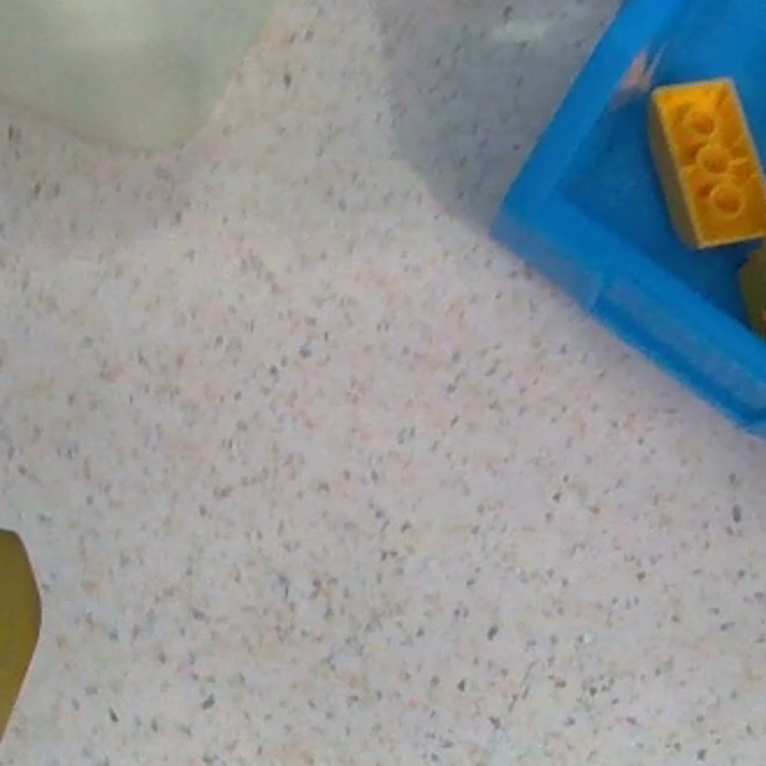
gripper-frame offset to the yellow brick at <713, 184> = Right 9 cm / down 6 cm / forward 25 cm.
